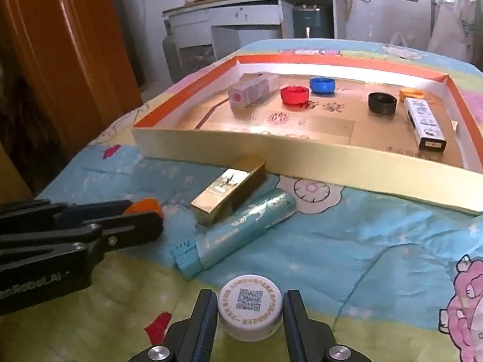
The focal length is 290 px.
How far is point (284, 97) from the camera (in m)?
0.277
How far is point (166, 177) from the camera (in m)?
0.230
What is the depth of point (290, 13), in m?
1.410
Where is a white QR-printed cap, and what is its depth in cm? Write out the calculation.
Position in the image: (251, 303)
Opposite edges: (248, 341), (251, 274)
Apparent size = sqrt((251 - 248)^2 + (341 - 274)^2) = 67 px
True size ≈ 3.0 cm
Distance = focal length * true size / apparent size = 290 * 3.0 / 67 = 13.0 cm
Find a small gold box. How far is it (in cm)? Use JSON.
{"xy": [240, 181], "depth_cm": 18.6}
